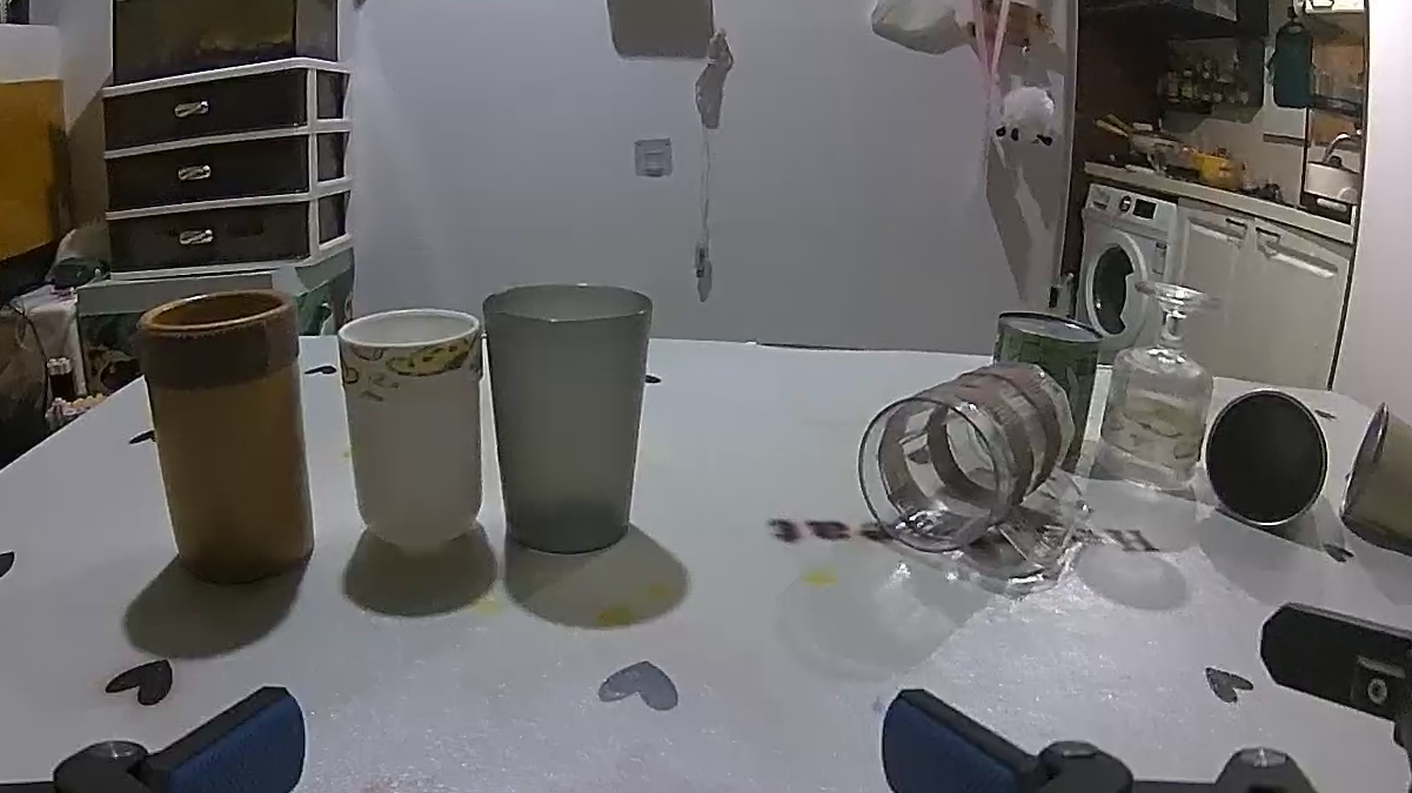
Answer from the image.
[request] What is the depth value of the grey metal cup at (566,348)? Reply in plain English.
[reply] 35.1 cm from the camera.
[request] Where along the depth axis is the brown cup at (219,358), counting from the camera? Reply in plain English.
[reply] The camera is 32.2 cm from the brown cup at (219,358).
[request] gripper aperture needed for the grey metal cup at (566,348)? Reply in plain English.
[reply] Close to 6.3 cm.
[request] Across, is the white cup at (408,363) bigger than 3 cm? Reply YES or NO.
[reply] YES
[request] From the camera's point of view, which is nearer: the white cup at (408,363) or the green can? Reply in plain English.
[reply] the white cup
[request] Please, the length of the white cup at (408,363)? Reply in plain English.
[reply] It comes to about 11.1 cm.
